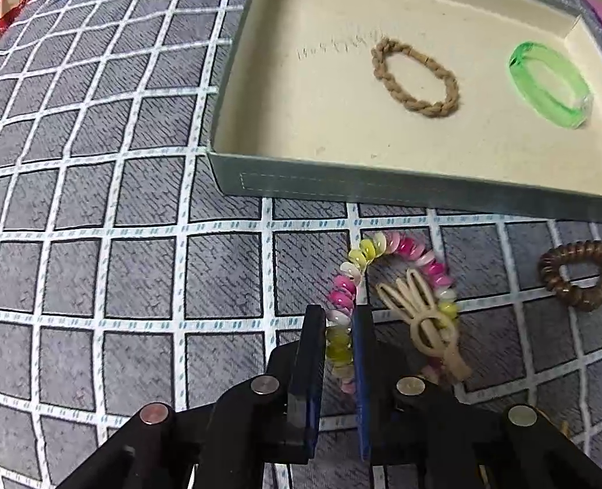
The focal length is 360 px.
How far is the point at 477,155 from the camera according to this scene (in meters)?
0.177

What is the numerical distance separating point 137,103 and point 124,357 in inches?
5.41

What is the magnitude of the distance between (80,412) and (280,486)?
93 mm

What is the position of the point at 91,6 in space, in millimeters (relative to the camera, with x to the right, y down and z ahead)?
(-190, -198, 220)

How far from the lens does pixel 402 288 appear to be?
0.145 metres

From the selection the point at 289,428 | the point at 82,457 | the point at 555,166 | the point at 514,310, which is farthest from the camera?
the point at 555,166

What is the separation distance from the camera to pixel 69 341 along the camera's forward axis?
0.138m

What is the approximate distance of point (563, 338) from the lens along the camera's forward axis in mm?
146

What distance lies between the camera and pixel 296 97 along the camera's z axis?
183 millimetres

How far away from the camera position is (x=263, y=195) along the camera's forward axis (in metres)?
0.162

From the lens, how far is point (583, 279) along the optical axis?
0.521ft

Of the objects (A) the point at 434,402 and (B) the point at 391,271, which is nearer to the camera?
(A) the point at 434,402

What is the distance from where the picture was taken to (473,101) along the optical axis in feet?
0.626

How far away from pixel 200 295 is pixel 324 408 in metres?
0.070

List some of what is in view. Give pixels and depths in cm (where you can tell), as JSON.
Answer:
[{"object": "green bangle", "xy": [551, 83]}, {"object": "grey tray", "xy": [428, 182], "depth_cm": 14.0}, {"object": "grey checked cloth", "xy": [74, 263], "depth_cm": 15.0}, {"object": "brown spiral hair tie", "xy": [576, 274]}, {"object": "tan twisted band", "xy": [415, 76]}, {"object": "cream hair clip", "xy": [424, 320], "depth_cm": 13.8}]

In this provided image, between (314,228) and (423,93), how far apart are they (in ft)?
0.352

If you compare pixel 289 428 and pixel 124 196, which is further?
pixel 124 196

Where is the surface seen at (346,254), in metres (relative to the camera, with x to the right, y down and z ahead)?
(0.020, 0.005, 0.158)
